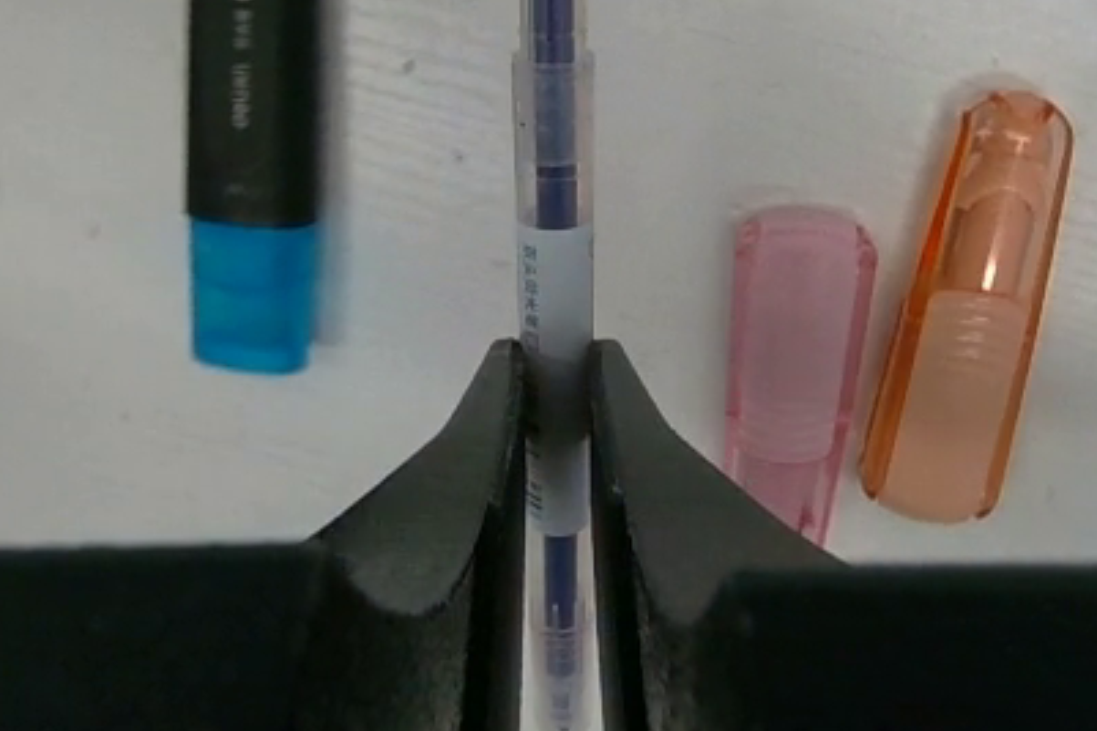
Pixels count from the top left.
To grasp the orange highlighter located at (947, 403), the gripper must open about 2.4 centimetres.
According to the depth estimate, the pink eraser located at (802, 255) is 20.2 centimetres from the camera.
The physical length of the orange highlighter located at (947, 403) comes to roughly 8.6 centimetres.
